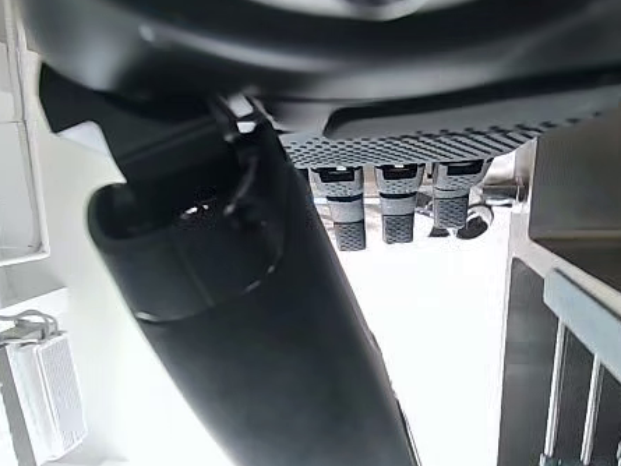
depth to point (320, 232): 6.3 cm
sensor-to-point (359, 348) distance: 6.4 cm
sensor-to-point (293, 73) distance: 5.1 cm
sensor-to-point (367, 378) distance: 6.4 cm
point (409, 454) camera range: 7.6 cm
